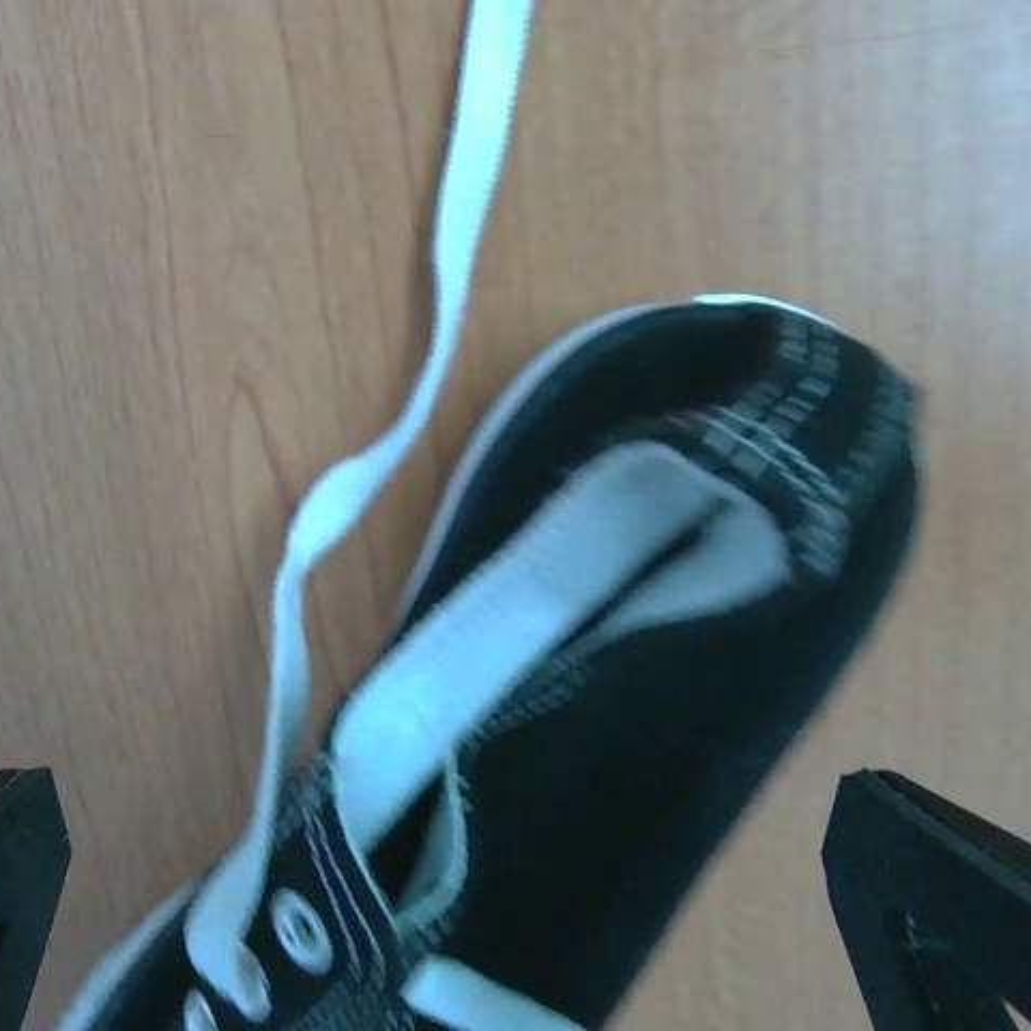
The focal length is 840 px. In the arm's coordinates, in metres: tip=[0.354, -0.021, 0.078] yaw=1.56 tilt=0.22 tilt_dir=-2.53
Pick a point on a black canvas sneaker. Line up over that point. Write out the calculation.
Black canvas sneaker: pixel (666, 546)
Spot straight below the gripper: (467, 730)
Gap right in the picture ≈ 0.024 m
Gap up in the picture ≈ 0.029 m
Picture right, in the arm's axes = (cos(yaw), sin(yaw)) = (cos(1.56), sin(1.56)) = (0.011, 1.000)
Picture up, in the arm's axes = (-sin(yaw), cos(yaw)) = (-1.000, 0.011)
Move = gap right × picture right + gap up × picture up = 0.024 × (0.011, 1.000) + 0.029 × (-1.000, 0.011) = (-0.029, 0.024) m
Target = tip + move = (0.354, -0.021) + (-0.029, 0.024) = (0.325, 0.003) m
Distance to move = √((-0.029)² + 0.024²) = 0.038 m
Already lined up (within 0.02 m)? 0.038 ≥ 0.02, so no
